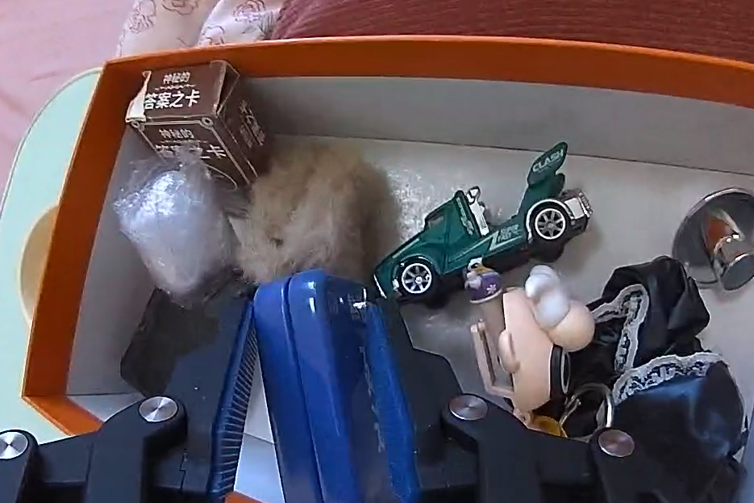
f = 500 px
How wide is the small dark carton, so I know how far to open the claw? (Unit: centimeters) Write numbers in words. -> three centimetres
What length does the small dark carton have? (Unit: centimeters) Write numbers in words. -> five centimetres
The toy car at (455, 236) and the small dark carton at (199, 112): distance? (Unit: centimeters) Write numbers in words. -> eight centimetres
